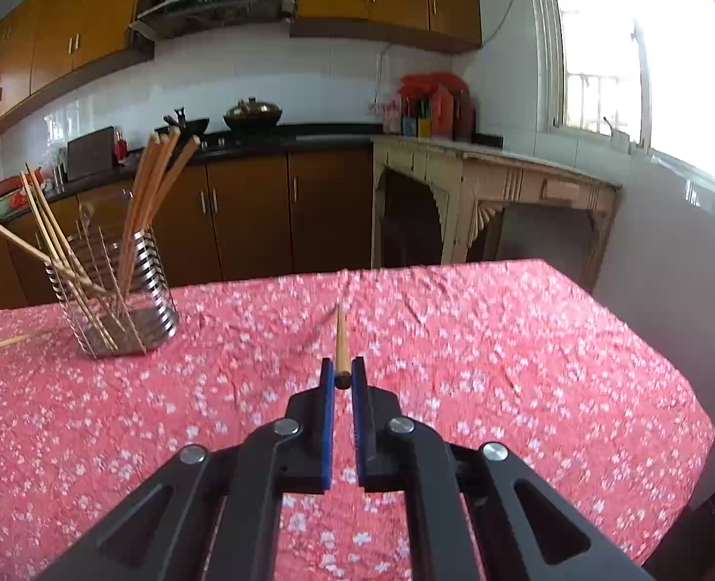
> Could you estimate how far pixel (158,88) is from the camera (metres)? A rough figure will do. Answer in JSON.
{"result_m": 1.2}
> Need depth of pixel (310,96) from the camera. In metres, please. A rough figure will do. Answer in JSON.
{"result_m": 1.5}
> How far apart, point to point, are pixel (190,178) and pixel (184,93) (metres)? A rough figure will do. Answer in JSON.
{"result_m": 0.8}
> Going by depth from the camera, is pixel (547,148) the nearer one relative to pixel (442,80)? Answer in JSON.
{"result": true}
